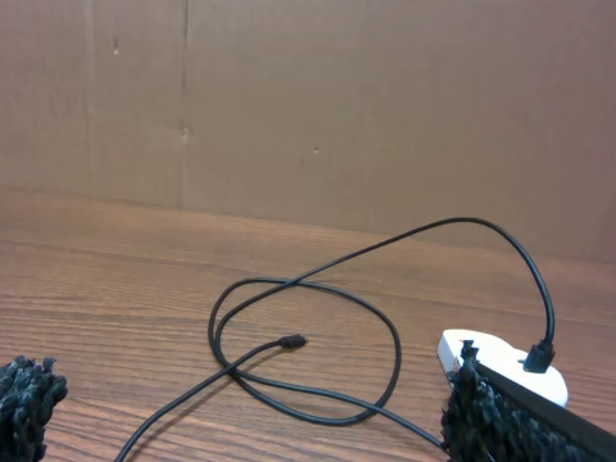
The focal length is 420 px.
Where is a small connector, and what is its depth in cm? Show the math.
Pixel: (542, 353)
Edge pixels: (532, 371), (547, 343)
Span in pixels = √((547 - 532)² + (371 - 343)²) = 32 px
True span ≈ 2.3 cm
Depth = focal length × true span / span in pixels = 420 × 2.3 / 32 = 30.2 cm
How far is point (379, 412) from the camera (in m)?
0.31
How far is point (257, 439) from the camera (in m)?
0.29
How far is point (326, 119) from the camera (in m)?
0.57
